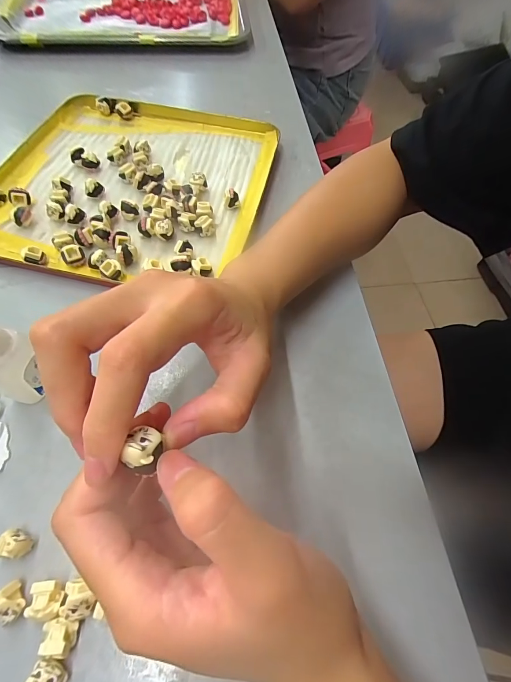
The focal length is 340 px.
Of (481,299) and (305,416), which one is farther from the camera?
(481,299)

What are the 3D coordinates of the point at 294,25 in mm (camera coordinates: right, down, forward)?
(74, -602, 649)

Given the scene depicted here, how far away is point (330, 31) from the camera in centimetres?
70.9

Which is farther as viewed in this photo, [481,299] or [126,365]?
[481,299]

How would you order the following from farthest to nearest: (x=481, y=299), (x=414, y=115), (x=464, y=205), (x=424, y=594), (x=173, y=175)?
(x=414, y=115) > (x=481, y=299) > (x=173, y=175) > (x=464, y=205) > (x=424, y=594)

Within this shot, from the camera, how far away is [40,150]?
33.5 centimetres

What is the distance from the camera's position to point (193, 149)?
13.95 inches

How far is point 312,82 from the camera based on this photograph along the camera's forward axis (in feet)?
2.56

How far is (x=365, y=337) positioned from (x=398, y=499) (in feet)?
0.36

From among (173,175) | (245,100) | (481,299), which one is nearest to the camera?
(173,175)

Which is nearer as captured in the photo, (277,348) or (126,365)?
(126,365)

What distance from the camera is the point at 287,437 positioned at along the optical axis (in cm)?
21.9

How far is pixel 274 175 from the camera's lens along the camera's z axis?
13.56 inches

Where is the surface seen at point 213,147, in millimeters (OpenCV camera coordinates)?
(-44, -201, 355)

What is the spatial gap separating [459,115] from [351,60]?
689 mm

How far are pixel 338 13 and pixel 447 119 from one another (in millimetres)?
638

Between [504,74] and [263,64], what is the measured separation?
1.129 ft

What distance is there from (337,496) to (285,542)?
0.357 feet

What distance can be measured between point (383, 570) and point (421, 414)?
8.27 inches

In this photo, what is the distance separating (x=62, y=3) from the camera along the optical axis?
19.75 inches

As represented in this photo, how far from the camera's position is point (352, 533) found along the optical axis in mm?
198

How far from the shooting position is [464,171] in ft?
0.89

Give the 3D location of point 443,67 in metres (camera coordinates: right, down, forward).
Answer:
(0.958, -1.391, 1.742)
